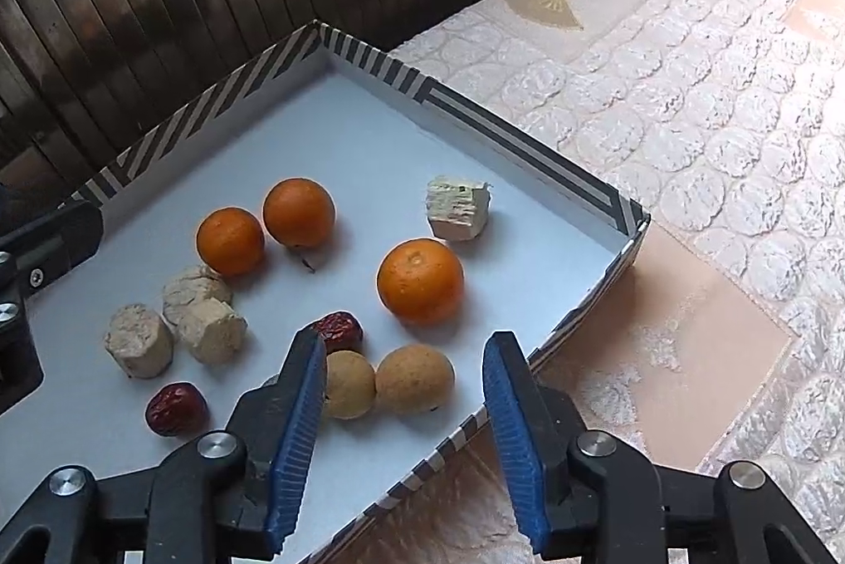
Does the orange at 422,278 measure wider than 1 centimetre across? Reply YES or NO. YES.
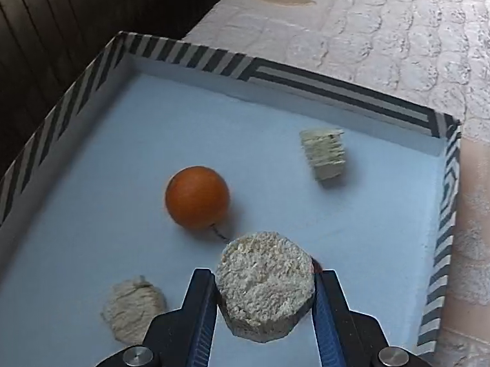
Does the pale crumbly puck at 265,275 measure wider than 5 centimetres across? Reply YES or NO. NO.
